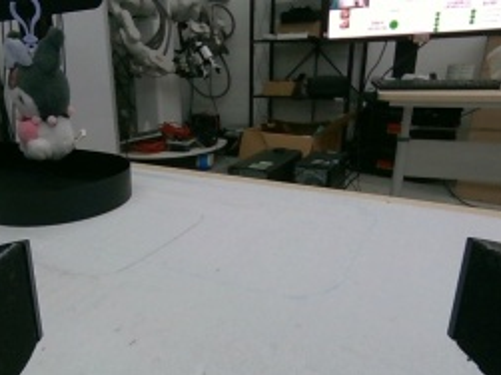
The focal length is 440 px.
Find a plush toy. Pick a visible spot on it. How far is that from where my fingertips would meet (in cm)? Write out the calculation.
Where the fingertips would meet: pixel (232, 264), depth ≈ 11.2 cm
Plush toy: pixel (36, 84), depth ≈ 42.8 cm
Ahead = object depth - fingertip depth = 42.8 - 11.2 = 31.6 cm
Right of the fingertips ≈ -16.8 cm
Down from the fingertips ≈ -15.9 cm
Total distance = √(ahead² + right² + down²) = √(31.6² + (-16.8)² + (-15.9)²) = 39.2 cm
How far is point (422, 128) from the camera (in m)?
2.31
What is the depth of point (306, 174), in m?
1.73
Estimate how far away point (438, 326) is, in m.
0.22
